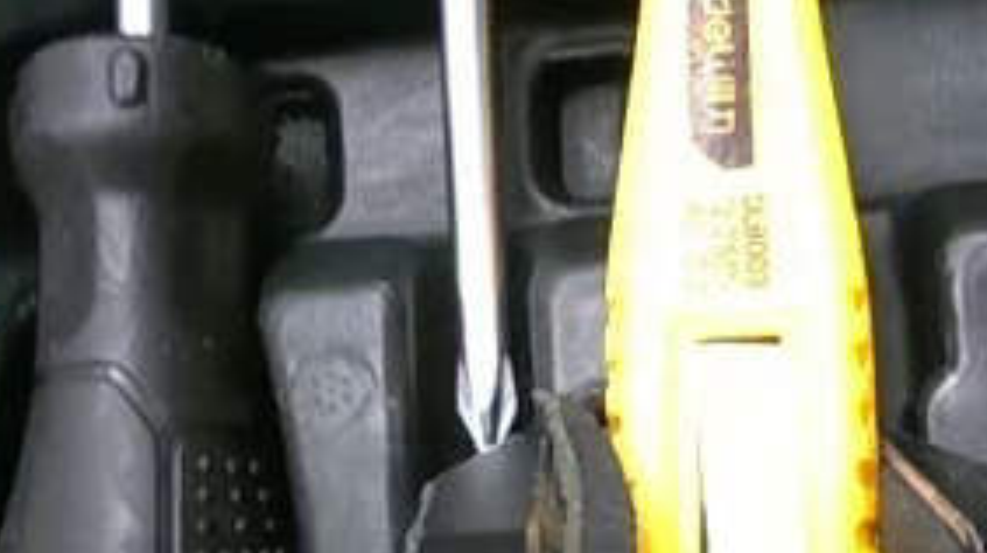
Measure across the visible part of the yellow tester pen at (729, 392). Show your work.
Physical size: about 1.8 cm
Edge pixels: (609, 400), (874, 383)
Size in pixels = sqrt((874 - 609)^2 + (400 - 383)^2) = 266 px
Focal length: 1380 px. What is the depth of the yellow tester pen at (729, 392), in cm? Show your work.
Distance = focal length * physical size / size in pixels = 1380 * 1.8 / 266 = 9.3 cm
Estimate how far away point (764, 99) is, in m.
0.095
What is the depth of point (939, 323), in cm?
10.1
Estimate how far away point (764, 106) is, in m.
0.095
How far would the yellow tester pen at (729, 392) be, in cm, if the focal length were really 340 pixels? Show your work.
Distance = focal length * physical size / size in pixels = 340 * 1.8 / 266 = 2.3 cm
